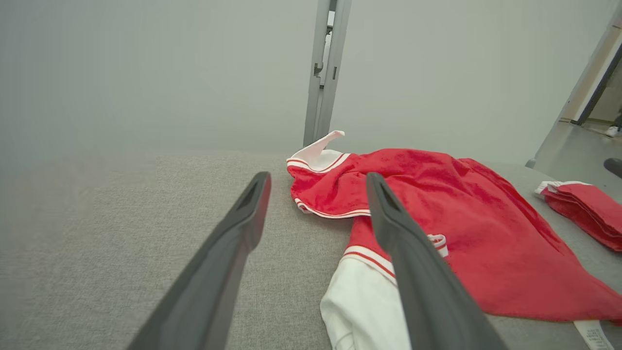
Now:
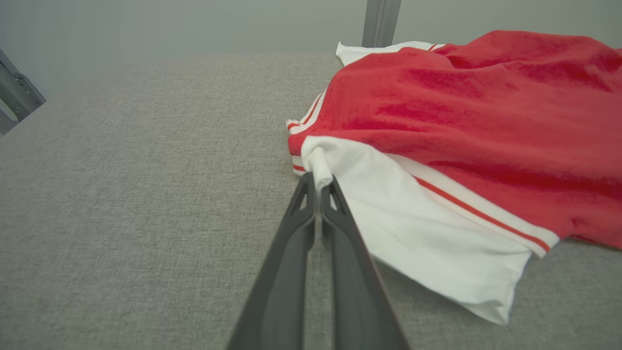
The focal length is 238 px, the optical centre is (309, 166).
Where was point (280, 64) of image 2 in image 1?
[227, 165]
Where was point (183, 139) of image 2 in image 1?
[139, 228]
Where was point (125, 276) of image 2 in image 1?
[80, 339]
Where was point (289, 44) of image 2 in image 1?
[242, 137]
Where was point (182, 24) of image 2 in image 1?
[147, 115]
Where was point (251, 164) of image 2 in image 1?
[192, 248]
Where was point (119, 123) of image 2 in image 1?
[83, 211]
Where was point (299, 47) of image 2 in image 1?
[250, 140]
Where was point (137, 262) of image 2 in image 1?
[91, 327]
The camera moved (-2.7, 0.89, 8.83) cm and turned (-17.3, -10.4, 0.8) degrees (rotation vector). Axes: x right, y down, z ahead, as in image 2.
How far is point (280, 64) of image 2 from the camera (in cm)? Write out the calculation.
Match in image 1: (227, 165)
Lens distortion: small
Corrected for the turn = (227, 165) rotated by (17.3, 10.4, -0.8) degrees = (270, 93)
Disparity in y = 93 - 64 = 29 px
Pixels from centre = 93 - 166 = -73 px
Depth = (focal length · move down - pixels from centre · move ahead) / disparity = (238 · 0.89 - (-73) · 8.83) / 29 = (211.82 - (-644.59)) / 29 = 856.41 / 29 = 29.5 cm
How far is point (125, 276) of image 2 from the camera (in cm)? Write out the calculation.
Match in image 1: (80, 339)
Lens distortion: too large to triangulate
Depth ≈ 12.7 cm
